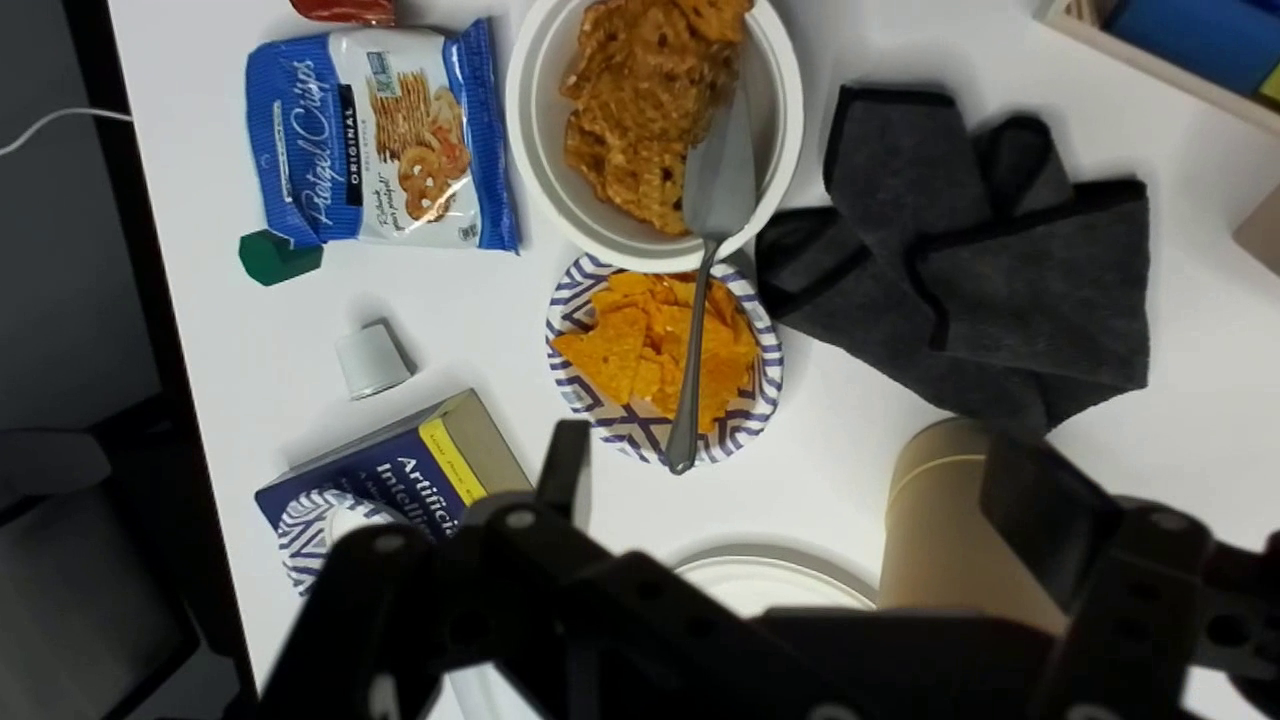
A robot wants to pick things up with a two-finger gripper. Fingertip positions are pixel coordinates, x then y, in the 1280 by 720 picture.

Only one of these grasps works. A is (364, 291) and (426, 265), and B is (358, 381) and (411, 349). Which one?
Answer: B

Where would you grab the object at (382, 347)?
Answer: [[336, 317], [424, 397]]

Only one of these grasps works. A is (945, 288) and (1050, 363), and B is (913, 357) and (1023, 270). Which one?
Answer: B

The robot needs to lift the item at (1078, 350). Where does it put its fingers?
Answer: [[915, 356], [1023, 275]]

